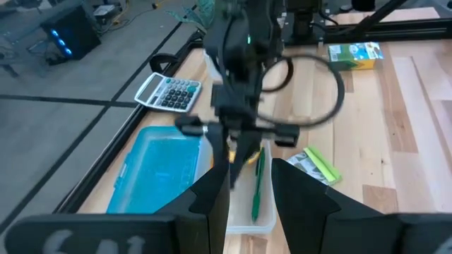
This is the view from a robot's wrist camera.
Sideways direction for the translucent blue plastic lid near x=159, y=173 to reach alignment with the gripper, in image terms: right.
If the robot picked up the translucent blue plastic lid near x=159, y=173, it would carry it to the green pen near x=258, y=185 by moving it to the right in the frame.
